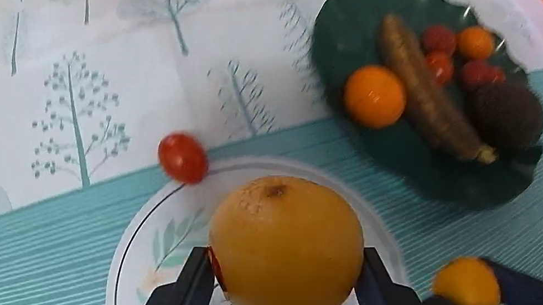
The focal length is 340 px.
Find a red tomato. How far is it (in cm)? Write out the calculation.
Pixel: (181, 153)
Opposite edges: (163, 138), (203, 178)
Size in the image = √((203 − 163)² + (178 − 138)²) = 57 px
True size ≈ 3.6 cm
Distance from the camera = focal length × true size ÷ size in the image = 340 × 3.6 ÷ 57 = 21.5 cm
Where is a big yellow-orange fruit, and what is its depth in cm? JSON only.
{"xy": [285, 238], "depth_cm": 9.5}
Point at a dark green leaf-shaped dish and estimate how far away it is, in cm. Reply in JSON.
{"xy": [347, 26], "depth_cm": 27.2}
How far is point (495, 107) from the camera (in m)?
0.236
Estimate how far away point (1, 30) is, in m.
0.248
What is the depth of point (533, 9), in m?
0.391
